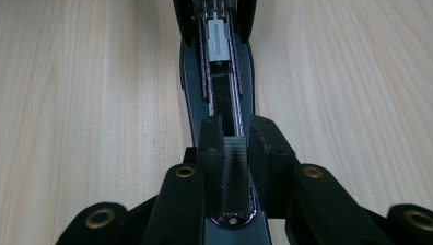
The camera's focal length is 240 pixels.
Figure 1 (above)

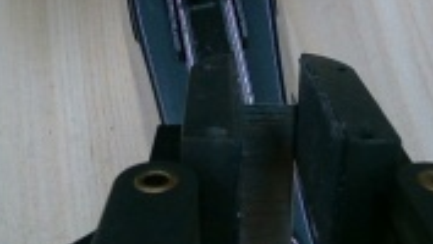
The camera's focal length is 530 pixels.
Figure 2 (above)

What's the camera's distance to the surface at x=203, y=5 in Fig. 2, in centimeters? The surface at x=203, y=5 in Fig. 2 sits about 16.3 cm away.
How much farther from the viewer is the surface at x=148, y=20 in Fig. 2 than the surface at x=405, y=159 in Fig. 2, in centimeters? I'd say 10.7 cm.
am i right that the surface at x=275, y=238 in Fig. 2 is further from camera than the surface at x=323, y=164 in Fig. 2 yep
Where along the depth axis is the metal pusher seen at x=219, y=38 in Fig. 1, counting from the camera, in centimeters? It's roughly 14.1 cm from the lens.
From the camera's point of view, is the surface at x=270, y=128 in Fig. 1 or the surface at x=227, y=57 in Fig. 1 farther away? It's the surface at x=227, y=57 in Fig. 1.
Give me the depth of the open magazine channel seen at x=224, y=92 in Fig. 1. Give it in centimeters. I'd say 13.9 cm.
